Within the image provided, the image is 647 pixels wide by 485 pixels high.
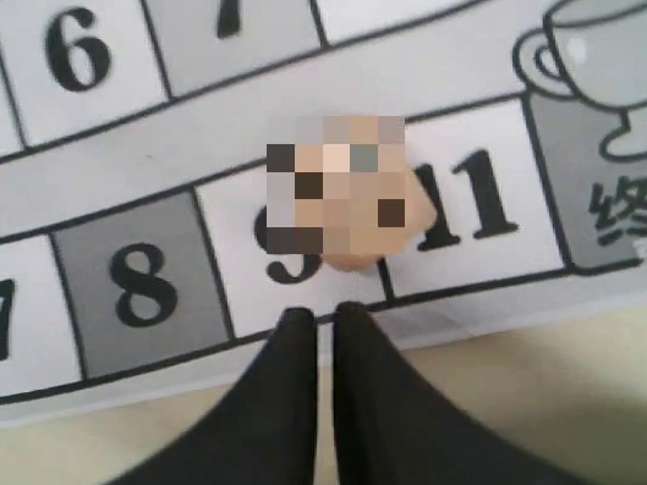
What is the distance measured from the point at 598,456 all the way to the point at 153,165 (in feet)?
0.468

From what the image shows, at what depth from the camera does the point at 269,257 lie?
0.553 ft

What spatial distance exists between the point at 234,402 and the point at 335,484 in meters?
0.105

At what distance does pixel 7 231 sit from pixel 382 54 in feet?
0.395

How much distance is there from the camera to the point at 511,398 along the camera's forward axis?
165mm

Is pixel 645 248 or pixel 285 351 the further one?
pixel 645 248

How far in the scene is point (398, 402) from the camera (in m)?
0.080

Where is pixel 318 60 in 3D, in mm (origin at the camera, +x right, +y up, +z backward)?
(-1, 49, -161)

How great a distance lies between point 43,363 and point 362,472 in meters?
0.136

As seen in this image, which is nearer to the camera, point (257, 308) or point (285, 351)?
point (285, 351)

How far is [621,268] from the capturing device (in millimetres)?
157

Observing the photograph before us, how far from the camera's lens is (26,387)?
7.10 inches

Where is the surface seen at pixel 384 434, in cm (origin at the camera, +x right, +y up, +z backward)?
(0.7, -2.2, -7.2)

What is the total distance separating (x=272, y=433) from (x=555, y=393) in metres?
0.114

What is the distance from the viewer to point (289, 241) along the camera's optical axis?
0.550ft

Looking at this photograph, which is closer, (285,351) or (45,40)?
(285,351)

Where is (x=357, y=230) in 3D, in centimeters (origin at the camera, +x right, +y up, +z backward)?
(0.8, 0.3, -13.6)

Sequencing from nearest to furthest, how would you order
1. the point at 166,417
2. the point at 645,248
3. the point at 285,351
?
the point at 285,351 → the point at 645,248 → the point at 166,417

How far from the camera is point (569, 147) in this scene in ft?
0.513

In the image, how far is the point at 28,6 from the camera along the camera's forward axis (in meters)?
0.169

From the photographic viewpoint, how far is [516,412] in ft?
0.542

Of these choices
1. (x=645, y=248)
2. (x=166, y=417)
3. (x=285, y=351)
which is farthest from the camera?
(x=166, y=417)

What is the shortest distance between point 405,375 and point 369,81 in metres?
0.095
